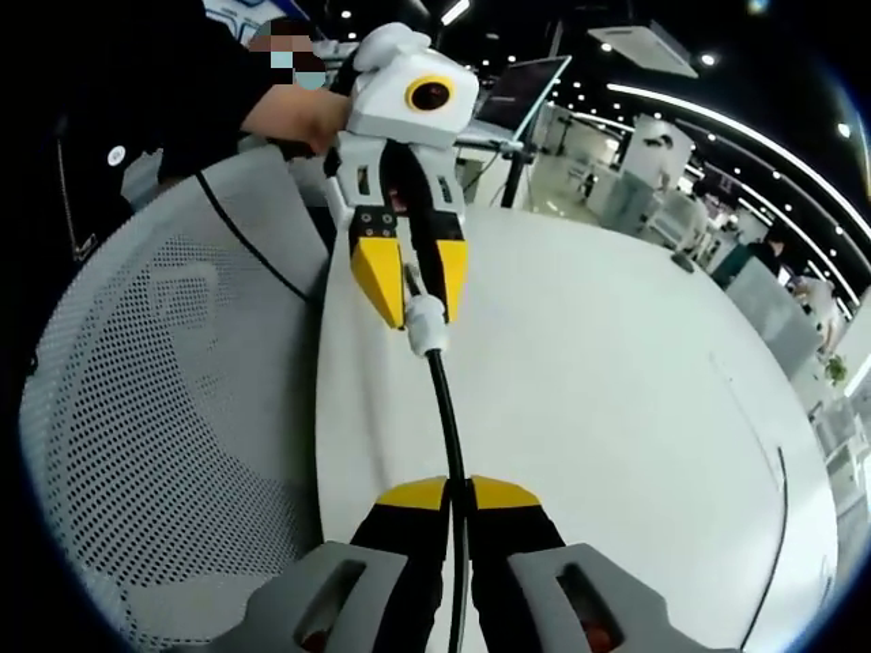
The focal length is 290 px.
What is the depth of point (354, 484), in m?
0.162
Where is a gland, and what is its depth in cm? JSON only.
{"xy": [425, 324], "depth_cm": 14.4}
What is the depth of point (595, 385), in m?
0.259
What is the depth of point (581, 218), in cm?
300.2
